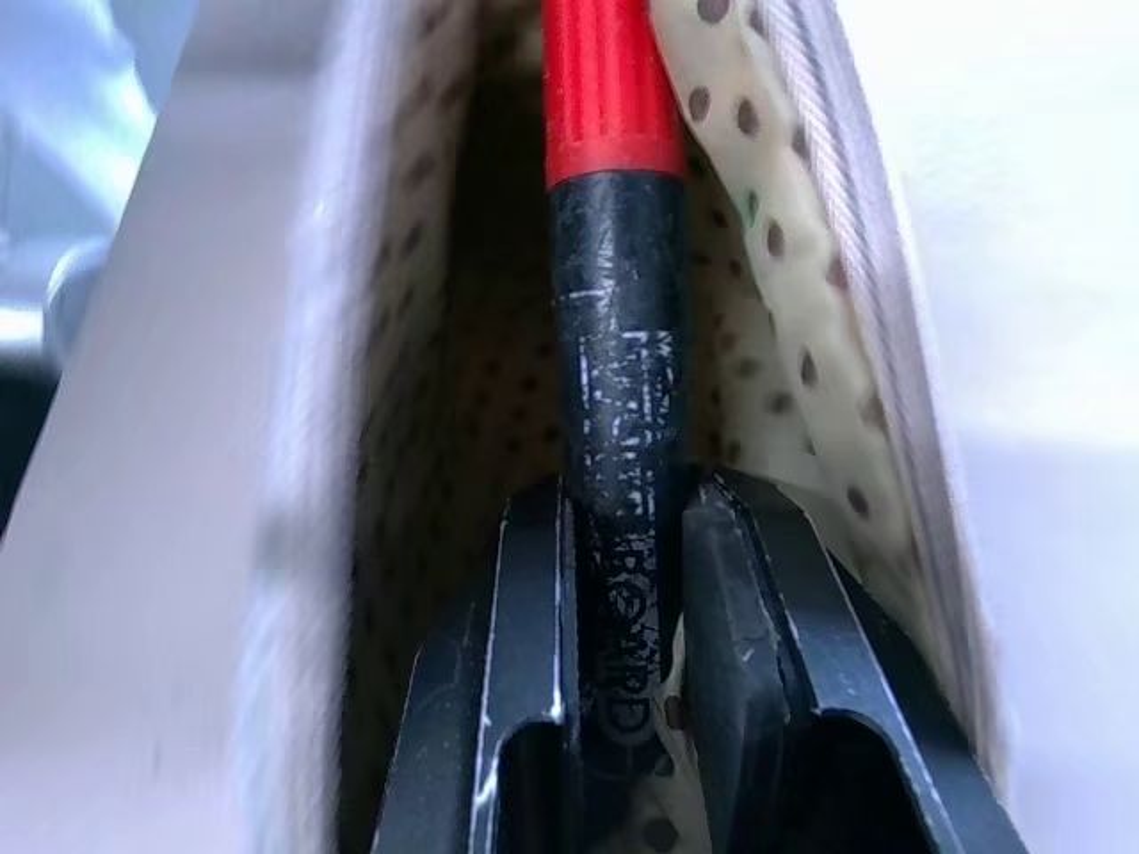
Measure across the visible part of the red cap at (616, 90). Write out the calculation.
Actual size: about 1.5 cm
Edge pixels: (544, 93), (669, 89)
Size in pixels = sqrt((669 - 544)^2 + (93 - 89)^2) = 125 px
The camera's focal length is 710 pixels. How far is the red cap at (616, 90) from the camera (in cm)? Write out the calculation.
Distance from the camera = focal length * actual size / size in pixels = 710 * 1.5 / 125 = 8.5 cm
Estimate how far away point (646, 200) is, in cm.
8.1
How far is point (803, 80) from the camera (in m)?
0.07
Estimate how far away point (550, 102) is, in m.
0.09
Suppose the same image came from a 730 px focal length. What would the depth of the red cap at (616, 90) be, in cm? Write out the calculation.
Distance from the camera = focal length * actual size / size in pixels = 730 * 1.5 / 125 = 8.8 cm
